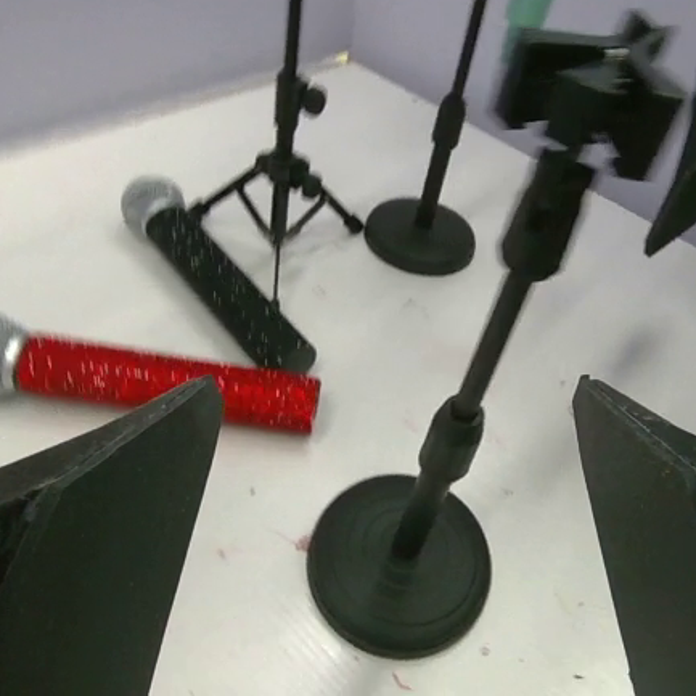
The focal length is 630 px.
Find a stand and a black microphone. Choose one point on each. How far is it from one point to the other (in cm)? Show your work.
Stand: at (415, 237), depth ≈ 59.9 cm
Black microphone: at (155, 212), depth ≈ 50.6 cm
Offset across the image ≈ 20.9 cm
Depth offset = 59.9 - 50.6 = 9.3 cm
Straight-line distance = √(offset across the image² + depth offset²) = √(20.9² + 9.3²) = 22.9 cm
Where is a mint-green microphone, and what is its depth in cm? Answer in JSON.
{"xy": [537, 0], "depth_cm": 47.6}
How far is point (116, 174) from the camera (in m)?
0.598
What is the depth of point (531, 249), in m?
0.210
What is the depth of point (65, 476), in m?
0.089
